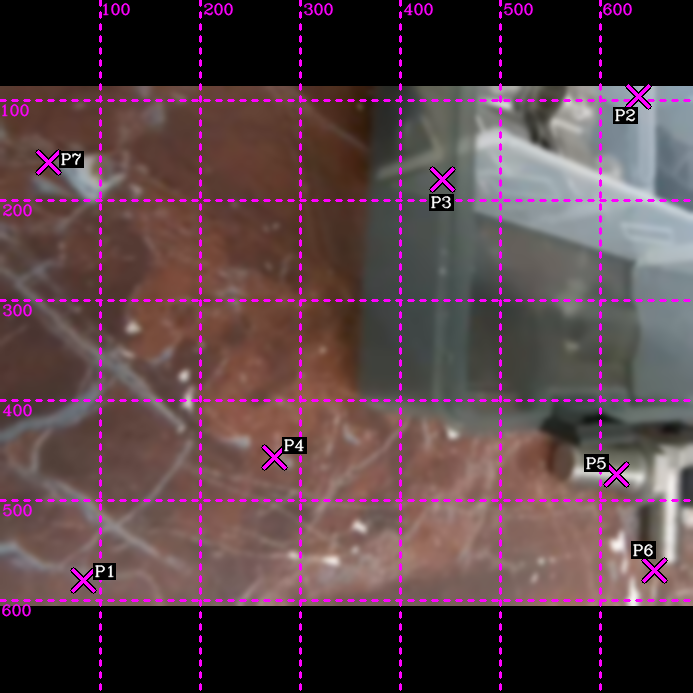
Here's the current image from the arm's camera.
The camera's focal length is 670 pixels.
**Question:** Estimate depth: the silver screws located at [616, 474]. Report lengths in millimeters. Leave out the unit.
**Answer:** 251

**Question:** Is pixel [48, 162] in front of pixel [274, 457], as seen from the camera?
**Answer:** yes

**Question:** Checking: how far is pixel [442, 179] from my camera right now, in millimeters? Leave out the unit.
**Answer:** 168

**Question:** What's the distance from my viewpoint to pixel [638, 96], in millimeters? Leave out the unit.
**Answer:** 202

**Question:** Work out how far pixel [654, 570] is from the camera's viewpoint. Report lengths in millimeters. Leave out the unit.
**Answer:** 290

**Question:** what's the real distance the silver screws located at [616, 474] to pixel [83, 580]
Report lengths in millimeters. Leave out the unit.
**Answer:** 177

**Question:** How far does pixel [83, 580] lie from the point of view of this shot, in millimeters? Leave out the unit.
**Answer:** 167

